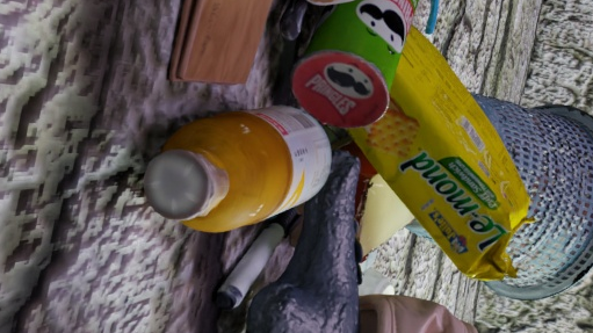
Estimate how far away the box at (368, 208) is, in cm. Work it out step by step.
Edges: (294, 244), (380, 175)
True span ≈ 9.9 cm
Span in the image = sqrt((380 - 294)^2 + (244 - 175)^2) = 110 px
Focal length ≈ 1060 px
Depth = focal length * true span / span in the image = 1060 * 9.9 / 110 = 95.4 cm
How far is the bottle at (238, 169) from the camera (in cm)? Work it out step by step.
Edges: (144, 194), (330, 143)
True span ≈ 11.4 cm
Span in the image = sqrt((330 - 144)^2 + (194 - 143)^2) = 193 px
Depth = focal length * true span / span in the image = 1060 * 11.4 / 193 = 62.6 cm
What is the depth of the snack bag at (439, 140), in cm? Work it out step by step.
Edges: (410, 30), (513, 276)
True span ≈ 23.2 cm
Span in the image = sqrt((513 - 410)^2 + (276 - 30)^2) = 267 px
Depth = focal length * true span / span in the image = 1060 * 23.2 / 267 = 92.1 cm
